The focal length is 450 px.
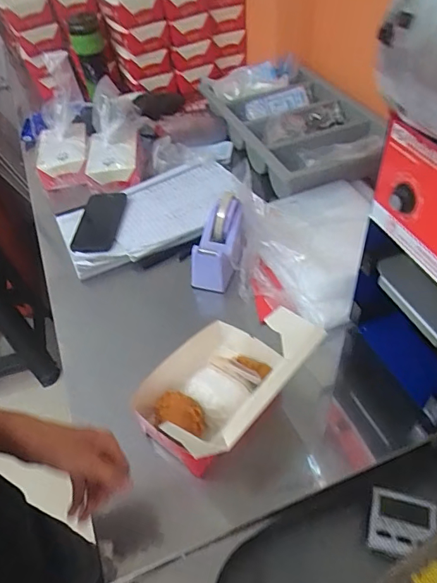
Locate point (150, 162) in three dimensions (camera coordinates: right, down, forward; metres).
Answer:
(-0.162, -0.303, 1.068)

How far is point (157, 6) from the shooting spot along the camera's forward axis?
1.368 m

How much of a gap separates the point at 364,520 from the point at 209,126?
985 millimetres

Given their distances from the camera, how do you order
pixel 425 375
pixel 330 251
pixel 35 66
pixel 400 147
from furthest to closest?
pixel 35 66, pixel 330 251, pixel 425 375, pixel 400 147

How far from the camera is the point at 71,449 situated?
0.428 metres

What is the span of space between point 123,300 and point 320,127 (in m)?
0.571

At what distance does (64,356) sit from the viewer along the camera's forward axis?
5.807 ft

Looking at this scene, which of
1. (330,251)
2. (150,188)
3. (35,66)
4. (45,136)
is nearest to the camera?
(330,251)

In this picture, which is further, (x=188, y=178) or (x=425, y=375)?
(x=188, y=178)

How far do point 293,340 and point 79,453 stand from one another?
279 mm

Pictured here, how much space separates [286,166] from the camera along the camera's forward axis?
3.050 ft

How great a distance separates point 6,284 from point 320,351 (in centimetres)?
149.4

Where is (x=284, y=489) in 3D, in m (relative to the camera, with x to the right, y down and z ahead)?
(0.091, 0.275, 0.615)

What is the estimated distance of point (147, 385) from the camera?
669mm

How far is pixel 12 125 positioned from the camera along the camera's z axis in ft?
7.101

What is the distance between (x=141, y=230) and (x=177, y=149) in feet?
0.966

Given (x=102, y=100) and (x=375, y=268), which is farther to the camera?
(x=102, y=100)

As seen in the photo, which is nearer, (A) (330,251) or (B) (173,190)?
(A) (330,251)

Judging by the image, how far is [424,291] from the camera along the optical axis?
0.559 meters

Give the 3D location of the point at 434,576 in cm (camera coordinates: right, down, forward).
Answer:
(20.6, 27.2, 42.1)

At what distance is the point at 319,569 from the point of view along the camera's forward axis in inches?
19.14

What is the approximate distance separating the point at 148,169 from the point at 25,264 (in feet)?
3.251

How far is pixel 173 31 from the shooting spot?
1.379 metres
